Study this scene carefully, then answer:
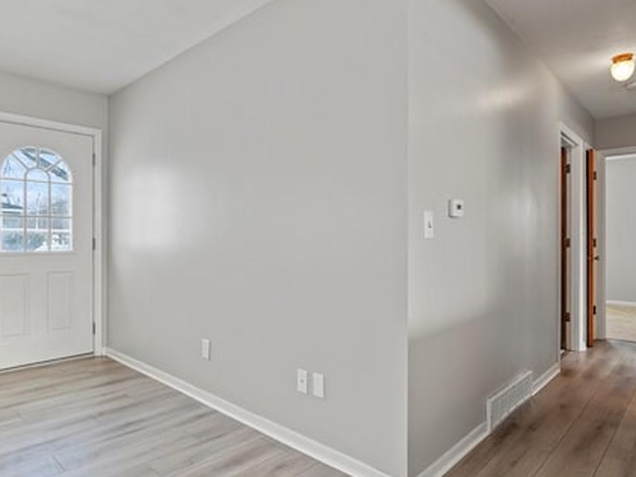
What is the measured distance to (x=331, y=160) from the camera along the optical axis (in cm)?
227

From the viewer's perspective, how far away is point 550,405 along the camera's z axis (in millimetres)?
3139

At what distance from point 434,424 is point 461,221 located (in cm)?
103

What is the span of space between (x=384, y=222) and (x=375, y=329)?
19.7 inches

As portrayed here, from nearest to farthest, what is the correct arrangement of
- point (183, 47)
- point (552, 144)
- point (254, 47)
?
1. point (254, 47)
2. point (183, 47)
3. point (552, 144)

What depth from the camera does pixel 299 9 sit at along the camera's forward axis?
2407 millimetres

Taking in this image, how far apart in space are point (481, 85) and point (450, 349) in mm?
1506

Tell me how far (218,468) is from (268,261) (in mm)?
1098

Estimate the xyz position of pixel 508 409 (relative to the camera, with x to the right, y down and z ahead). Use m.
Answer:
(1.19, 1.07, 2.89)

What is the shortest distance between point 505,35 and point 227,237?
87.5 inches

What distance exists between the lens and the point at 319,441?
7.59 ft

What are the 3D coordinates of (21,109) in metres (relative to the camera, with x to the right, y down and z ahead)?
(-2.53, -1.10, 3.68)

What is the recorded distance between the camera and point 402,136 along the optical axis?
6.52 feet

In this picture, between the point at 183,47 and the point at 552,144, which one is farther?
the point at 552,144

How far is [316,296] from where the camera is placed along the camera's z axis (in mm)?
2341

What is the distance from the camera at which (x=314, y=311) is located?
2349mm

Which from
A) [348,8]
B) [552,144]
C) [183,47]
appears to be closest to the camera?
[348,8]

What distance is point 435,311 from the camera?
2.18 meters

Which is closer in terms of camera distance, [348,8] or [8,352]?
[348,8]

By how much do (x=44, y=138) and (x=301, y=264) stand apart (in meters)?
2.90

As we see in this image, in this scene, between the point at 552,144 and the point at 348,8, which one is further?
the point at 552,144

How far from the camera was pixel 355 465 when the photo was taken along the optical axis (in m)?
2.15

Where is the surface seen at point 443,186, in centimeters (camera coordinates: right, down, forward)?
(61, -26, 225)
